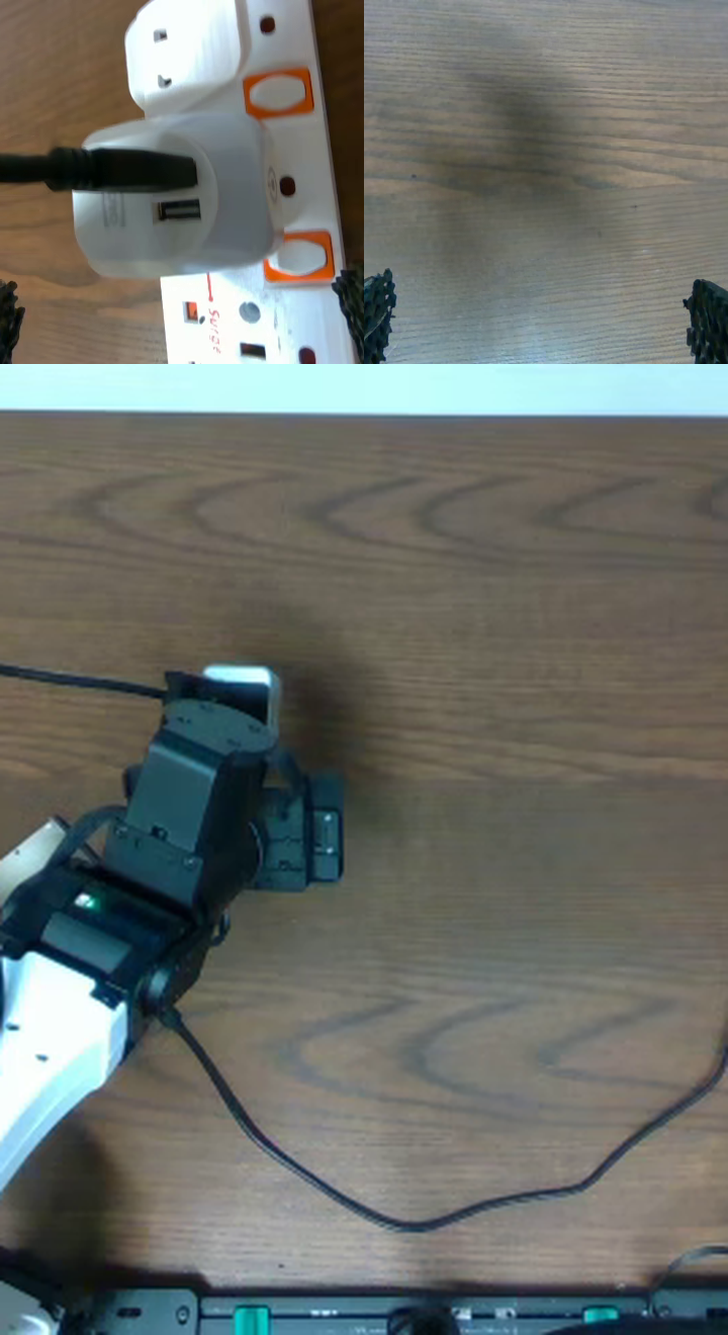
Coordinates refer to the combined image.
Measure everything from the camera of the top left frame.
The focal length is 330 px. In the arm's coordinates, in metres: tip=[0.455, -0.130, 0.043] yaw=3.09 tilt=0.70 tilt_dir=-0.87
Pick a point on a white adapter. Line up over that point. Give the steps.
White adapter: pixel (179, 218)
Going straight down, the gripper lands at: (206, 280)
Error right in the image ≈ 0.008 m (measured parallel to the ground, though from here the point appears left of the landing spot)
Error up in the image ≈ 0.024 m
Image right, in the arm's axes = (cos(yaw), sin(yaw)) = (cos(3.09), sin(3.09)) = (-0.999, 0.052)
Image up, in the arm's axes = (-sin(yaw), cos(yaw)) = (-0.052, -0.999)
Move = error right × image right + error up × image up = 0.008 × (-0.999, 0.052) + 0.024 × (-0.052, -0.999) = (-0.009, -0.024) m
Goal = tip + move = (0.455, -0.130) + (-0.009, -0.024) = (0.446, -0.154) m
Length of the move = √((-0.009)² + (-0.024)²) = 0.026 m
Lined up to begin with (within 0.02 m)? 0.026 ≥ 0.02, so no
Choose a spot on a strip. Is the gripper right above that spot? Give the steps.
Strip: pixel (270, 329)
Going straight down, the gripper lands at: (206, 280)
Error right in the image ≈ 0.023 m
Error up in the image ≈ -0.014 m
Image right, in the arm's axes = (cos(yaw), sin(yaw)) = (cos(3.09), sin(3.09)) = (-0.999, 0.052)
Image up, in the arm's axes = (-sin(yaw), cos(yaw)) = (-0.052, -0.999)
Move = error right × image right + error up × image up = 0.023 × (-0.999, 0.052) + (-0.014) × (-0.052, -0.999) = (-0.022, 0.015) m
Goal = tip + move = (0.455, -0.130) + (-0.022, 0.015) = (0.433, -0.115) m
Length of the move = √((-0.022)² + 0.015²) = 0.027 m
Lined up (within 0.02 m)? 0.027 ≥ 0.02, so no
